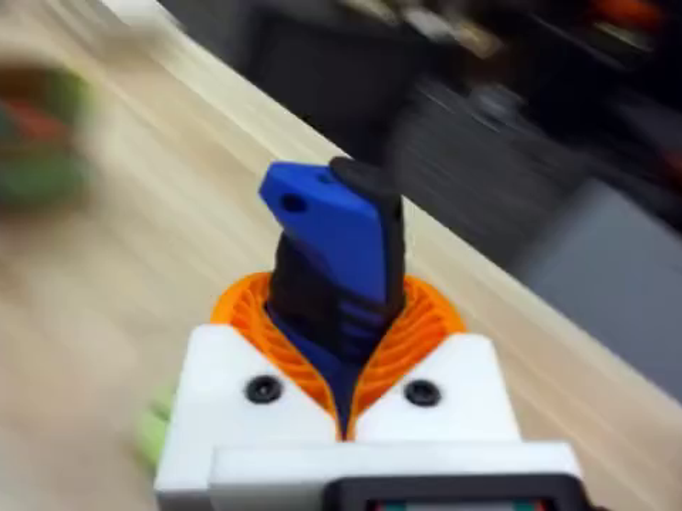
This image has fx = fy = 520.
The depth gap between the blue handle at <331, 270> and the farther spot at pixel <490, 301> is 40 cm.
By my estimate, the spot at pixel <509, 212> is 232 cm from the camera.
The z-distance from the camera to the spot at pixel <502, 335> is 53 cm.
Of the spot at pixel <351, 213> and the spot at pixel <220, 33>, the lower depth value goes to the spot at pixel <351, 213>.
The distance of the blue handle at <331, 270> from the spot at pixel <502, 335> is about 41 cm.
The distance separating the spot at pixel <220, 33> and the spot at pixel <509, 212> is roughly 178 cm.
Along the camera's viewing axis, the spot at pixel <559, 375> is 51 cm out.
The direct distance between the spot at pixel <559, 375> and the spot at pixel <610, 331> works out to 106 cm.
